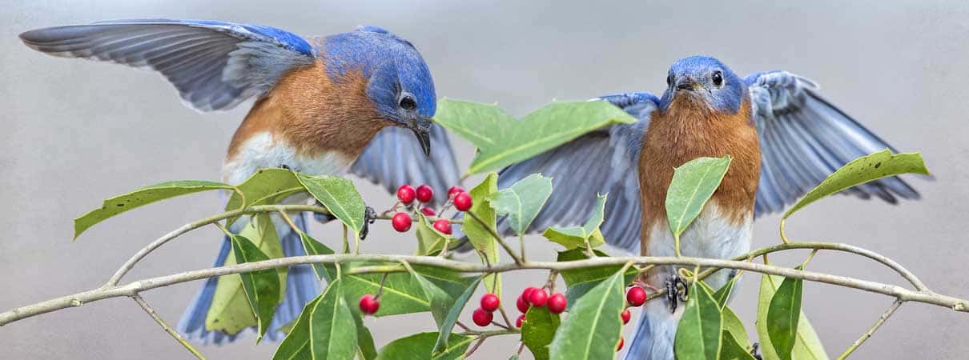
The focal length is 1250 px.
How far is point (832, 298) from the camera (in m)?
0.562
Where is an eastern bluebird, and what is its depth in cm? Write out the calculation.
Location: (287, 112)
Endpoints: (28, 31), (458, 182)
Apparent size = sqrt((458 - 28)^2 + (182 - 31)^2) = 456 px
Real size: about 17.5 cm
Depth = focal length * real size / apparent size = 1250 * 17.5 / 456 = 48.0 cm
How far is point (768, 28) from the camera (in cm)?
56.7
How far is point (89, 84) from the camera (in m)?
0.574
